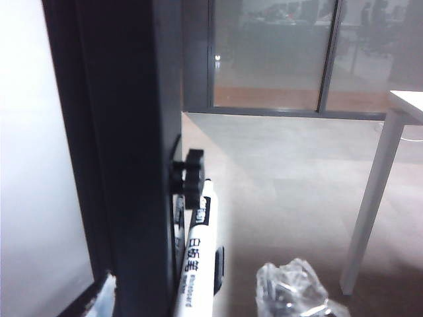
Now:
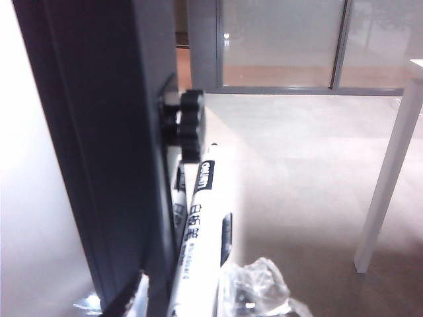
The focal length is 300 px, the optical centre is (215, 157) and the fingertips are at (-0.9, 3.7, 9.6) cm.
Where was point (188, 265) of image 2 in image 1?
[190, 294]
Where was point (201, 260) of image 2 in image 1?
[201, 290]
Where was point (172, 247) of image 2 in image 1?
[173, 276]
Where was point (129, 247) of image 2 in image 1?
[139, 277]
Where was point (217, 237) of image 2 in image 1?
[211, 269]
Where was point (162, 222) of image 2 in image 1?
[167, 256]
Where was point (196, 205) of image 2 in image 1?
[195, 238]
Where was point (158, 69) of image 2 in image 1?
[170, 131]
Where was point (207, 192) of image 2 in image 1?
[205, 228]
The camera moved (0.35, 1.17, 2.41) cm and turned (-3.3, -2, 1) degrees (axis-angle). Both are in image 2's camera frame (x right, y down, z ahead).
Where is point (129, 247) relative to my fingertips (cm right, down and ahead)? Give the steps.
Match in image 1: (139, 277)
Lens distortion: small
Corrected for the turn = (139, 277) rotated by (3.3, 2, -1) degrees = (153, 258)
Parallax in x = 153 - 129 = 24 px
Pixels from centre = 153 - 215 = -62 px
Depth = (focal length · move right - pixels from centre · move ahead) / parallax = (300 · 0.35 - (-62) · 2.41) / 24 = (105 - (-149.42)) / 24 = 254.42 / 24 = 10.6 cm
Right of the camera = (x - centre x) · depth / focal length = (129 - 215) · 10.6 / 300 = -3.0 cm
Down from the camera = (y - centre y) · depth / focal length = (247 - 157) · 10.6 / 300 = 3.2 cm
From the fingertips = (right, down, depth) - fingertips = (-3.0, 3.2, 10.6) - (-0.9, 3.7, 9.6) = (-2.1, -0.5, 1.0) cm
Would closing now pinch that exact spot? maybe
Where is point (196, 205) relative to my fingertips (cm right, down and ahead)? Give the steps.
Match in image 1: (195, 238)
Lens distortion: small
Corrected for the turn = (195, 238) rotated by (3.3, 2, -1) degrees = (207, 220)
Parallax in y = 220 - 205 = 15 px
Pixels from centre = 220 - 157 = 63 px
Depth = (focal length · move down - pixels from centre · move ahead) / parallax = (300 · 1.17 - 63 · 2.41) / 15 = (351 - 151.83) / 15 = 199.17 / 15 = 13.3 cm
Right of the camera = (x - centre x) · depth / focal length = (196 - 215) · 13.3 / 300 = -0.8 cm
Down from the camera = (y - centre y) · depth / focal length = (205 - 157) · 13.3 / 300 = 2.1 cm
From the fingertips = (right, down, depth) - fingertips = (-0.8, 2.1, 13.3) - (-0.9, 3.7, 9.6) = (0.1, -1.6, 3.7) cm
Would closing now pinch that exact spot? no
